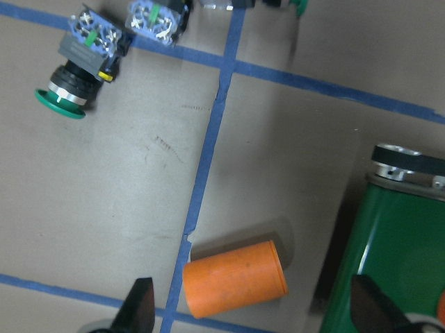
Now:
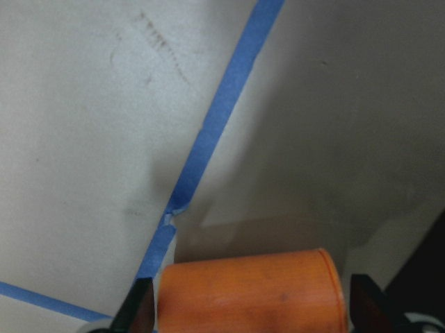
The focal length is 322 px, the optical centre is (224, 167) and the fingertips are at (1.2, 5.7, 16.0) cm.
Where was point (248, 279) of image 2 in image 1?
[229, 259]
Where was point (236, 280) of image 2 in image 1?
[222, 261]
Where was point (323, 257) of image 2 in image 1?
[269, 243]
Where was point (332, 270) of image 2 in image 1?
[273, 249]
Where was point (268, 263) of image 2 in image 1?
[240, 250]
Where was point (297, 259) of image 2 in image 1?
[256, 245]
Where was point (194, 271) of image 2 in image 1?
[200, 262]
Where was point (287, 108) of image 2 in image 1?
[235, 166]
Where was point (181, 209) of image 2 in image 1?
[192, 230]
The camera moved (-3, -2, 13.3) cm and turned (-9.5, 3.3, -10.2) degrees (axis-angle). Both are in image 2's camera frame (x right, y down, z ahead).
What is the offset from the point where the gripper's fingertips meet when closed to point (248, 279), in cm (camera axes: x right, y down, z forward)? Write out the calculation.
Match in image 1: (229, 259)
Lens distortion: small
Without the rotation = (229, 259) rotated by (9.5, -3.3, 10.2) degrees = (199, 202)
Shift in y = 202 - 279 = -77 px
Pixels from centre = 202 - 167 = 35 px
Depth = (focal length * move down - pixels from centre * move ahead) / shift = (322 * (-2) - 35 * 13.3) / (-77) = (-644 - 465.5) / (-77) = -1109.5 / (-77) = 14.4 cm
Right of the camera = (x - centre x) * depth / focal length = (248 - 224) * 14.4 / 322 = 1.1 cm
Down from the camera = (y - centre y) * depth / focal length = (279 - 167) * 14.4 / 322 = 5.0 cm
From the fingertips = (right, down, depth) - fingertips = (1.1, 5.0, 14.4) - (1.2, 5.7, 16.0) = (-0.1, -0.7, -1.6) cm
Would the fingertips close on that exact spot? yes
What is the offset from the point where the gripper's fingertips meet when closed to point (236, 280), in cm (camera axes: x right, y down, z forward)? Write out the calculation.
Match in image 1: (222, 261)
Lens distortion: small
Without the rotation = (222, 261) rotated by (9.5, -3.3, 10.2) degrees = (192, 202)
Shift in y = 202 - 280 = -78 px
Pixels from centre = 202 - 167 = 35 px
Depth = (focal length * move down - pixels from centre * move ahead) / shift = (322 * (-2) - 35 * 13.3) / (-78) = (-644 - 465.5) / (-78) = -1109.5 / (-78) = 14.2 cm
Right of the camera = (x - centre x) * depth / focal length = (236 - 224) * 14.2 / 322 = 0.5 cm
Down from the camera = (y - centre y) * depth / focal length = (280 - 167) * 14.2 / 322 = 5.0 cm
From the fingertips = (right, down, depth) - fingertips = (0.5, 5.0, 14.2) - (1.2, 5.7, 16.0) = (-0.7, -0.7, -1.8) cm
Would the fingertips close on that exact spot? yes
